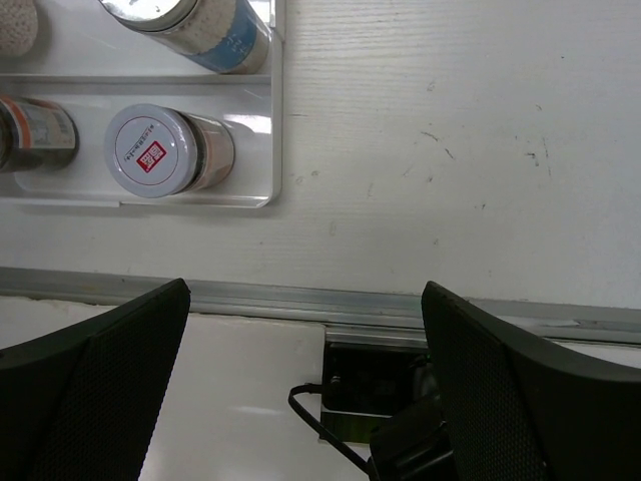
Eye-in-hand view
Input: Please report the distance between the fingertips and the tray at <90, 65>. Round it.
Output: 0.33 m
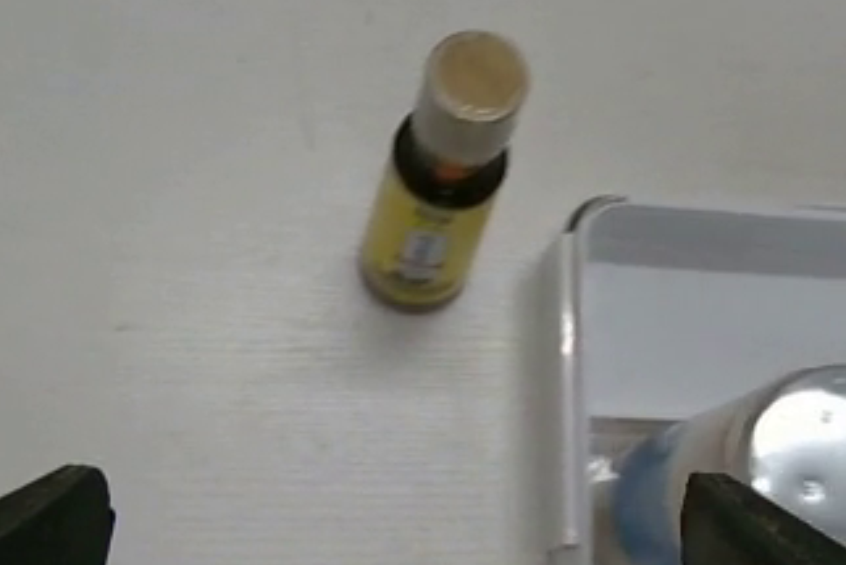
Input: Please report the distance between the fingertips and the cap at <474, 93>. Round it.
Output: 0.15 m
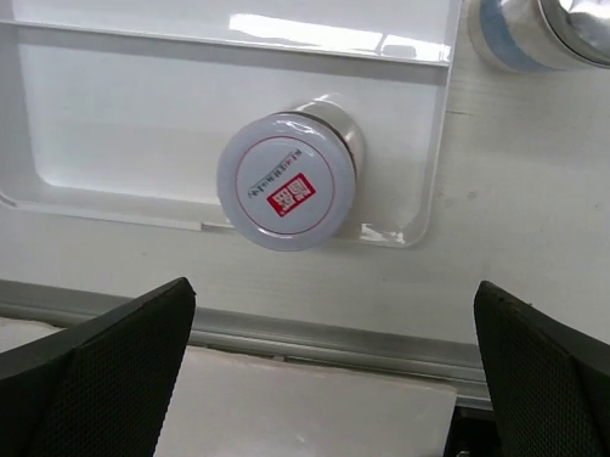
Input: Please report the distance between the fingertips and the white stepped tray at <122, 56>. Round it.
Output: 0.23 m
